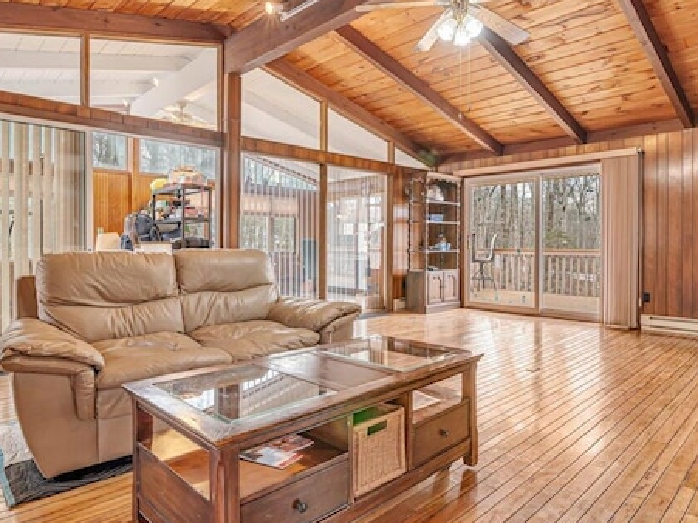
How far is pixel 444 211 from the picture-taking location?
7.25 meters

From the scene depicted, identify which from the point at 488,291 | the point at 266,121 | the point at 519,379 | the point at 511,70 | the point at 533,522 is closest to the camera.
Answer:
the point at 533,522

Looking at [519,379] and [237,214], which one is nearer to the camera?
[519,379]

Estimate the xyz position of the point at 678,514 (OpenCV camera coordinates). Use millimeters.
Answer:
(1267, 972, 1737)

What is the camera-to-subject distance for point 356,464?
1665 millimetres

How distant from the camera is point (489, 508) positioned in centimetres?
186

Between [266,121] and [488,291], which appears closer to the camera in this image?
[266,121]

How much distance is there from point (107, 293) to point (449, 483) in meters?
2.18

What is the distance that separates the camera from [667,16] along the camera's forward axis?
142 inches

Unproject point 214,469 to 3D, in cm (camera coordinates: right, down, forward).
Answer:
(-35, 56, 136)

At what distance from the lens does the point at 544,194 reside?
622cm

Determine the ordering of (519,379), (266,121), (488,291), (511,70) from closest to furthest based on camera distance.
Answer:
(519,379)
(511,70)
(266,121)
(488,291)

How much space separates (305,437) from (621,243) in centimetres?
499

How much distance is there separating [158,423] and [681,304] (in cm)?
534

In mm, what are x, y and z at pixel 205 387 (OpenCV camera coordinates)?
(-521, 464, 1870)

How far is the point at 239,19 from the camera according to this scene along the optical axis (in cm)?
481

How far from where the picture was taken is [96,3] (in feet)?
14.1

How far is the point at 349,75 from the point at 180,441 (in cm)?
483

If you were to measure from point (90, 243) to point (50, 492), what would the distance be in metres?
2.69

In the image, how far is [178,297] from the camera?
128 inches

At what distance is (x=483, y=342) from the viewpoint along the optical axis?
186 inches

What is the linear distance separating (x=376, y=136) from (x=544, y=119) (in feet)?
7.42
